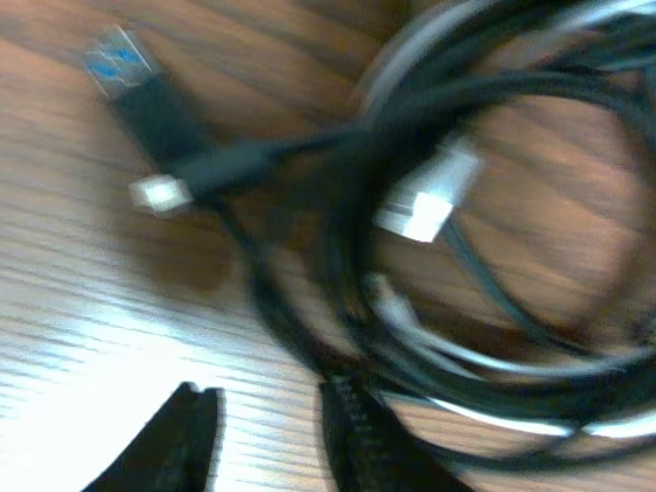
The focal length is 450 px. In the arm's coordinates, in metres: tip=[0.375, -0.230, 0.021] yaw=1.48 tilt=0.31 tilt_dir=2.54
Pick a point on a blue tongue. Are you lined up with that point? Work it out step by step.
Blue tongue: at (118, 62)
Going straight down, the gripper lands at: (243, 349)
Error right in the image ≈ -0.031 m
Error up in the image ≈ 0.074 m
Image right, in the arm's axes = (cos(yaw), sin(yaw)) = (cos(1.48), sin(1.48)) = (0.091, 0.996)
Image up, in the arm's axes = (-sin(yaw), cos(yaw)) = (-0.996, 0.091)
Move = error right · image right + error up · image up = -0.031 · (0.091, 0.996) + 0.074 · (-0.996, 0.091) = (-0.077, -0.024) m
Target = tip + move = (0.375, -0.230) + (-0.077, -0.024) = (0.298, -0.254) m
Length of the move = √((-0.077)² + (-0.024)²) = 0.081 m
Lined up (within 0.02 m)? 0.081 ≥ 0.02, so no
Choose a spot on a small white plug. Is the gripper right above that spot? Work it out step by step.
Small white plug: at (422, 205)
Going straight down, the gripper lands at: (243, 349)
Error right in the image ≈ 0.043 m
Error up in the image ≈ 0.041 m
Image right, in the arm's axes = (cos(yaw), sin(yaw)) = (cos(1.48), sin(1.48)) = (0.091, 0.996)
Image up, in the arm's axes = (-sin(yaw), cos(yaw)) = (-0.996, 0.091)
Move = error right · image right + error up · image up = 0.043 · (0.091, 0.996) + 0.041 · (-0.996, 0.091) = (-0.037, 0.047) m
Target = tip + move = (0.375, -0.230) + (-0.037, 0.047) = (0.338, -0.183) m
Length of the move = √((-0.037)² + 0.047²) = 0.060 m
Lined up (within 0.02 m)? 0.060 ≥ 0.02, so no
